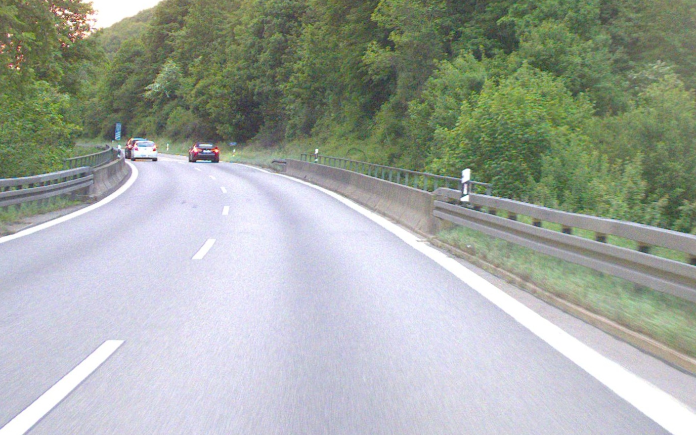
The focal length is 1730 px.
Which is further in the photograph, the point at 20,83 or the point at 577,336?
the point at 20,83

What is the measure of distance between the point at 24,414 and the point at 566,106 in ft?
193

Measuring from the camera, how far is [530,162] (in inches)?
2588

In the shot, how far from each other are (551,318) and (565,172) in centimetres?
4746

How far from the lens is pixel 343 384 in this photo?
12196mm

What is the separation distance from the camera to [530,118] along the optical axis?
6643 centimetres

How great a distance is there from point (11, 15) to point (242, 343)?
47149mm

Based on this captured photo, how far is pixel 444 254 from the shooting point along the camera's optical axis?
2788cm

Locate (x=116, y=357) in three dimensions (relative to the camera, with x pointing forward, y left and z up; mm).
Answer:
(13718, 1829, -1102)

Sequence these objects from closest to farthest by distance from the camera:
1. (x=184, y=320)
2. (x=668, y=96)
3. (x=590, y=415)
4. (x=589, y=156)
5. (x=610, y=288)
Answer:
(x=590, y=415), (x=184, y=320), (x=610, y=288), (x=589, y=156), (x=668, y=96)

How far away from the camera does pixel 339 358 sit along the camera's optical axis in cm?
1387

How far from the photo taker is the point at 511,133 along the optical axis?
66.0 m

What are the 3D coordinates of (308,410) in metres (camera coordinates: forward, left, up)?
(10.83, 0.25, -1.20)

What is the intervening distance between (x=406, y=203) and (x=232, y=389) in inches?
1277

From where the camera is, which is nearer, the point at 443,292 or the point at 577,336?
the point at 577,336

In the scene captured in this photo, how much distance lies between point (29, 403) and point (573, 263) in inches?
438

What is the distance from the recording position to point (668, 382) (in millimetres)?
12510

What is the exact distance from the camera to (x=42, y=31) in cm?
5116

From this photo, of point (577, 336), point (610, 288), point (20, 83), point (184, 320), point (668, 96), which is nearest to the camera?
point (577, 336)

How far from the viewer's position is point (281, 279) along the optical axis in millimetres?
22451

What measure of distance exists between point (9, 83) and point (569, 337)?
4436 cm

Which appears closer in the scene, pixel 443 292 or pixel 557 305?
pixel 557 305

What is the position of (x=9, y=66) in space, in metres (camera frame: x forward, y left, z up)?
(58.54, 11.43, 5.06)
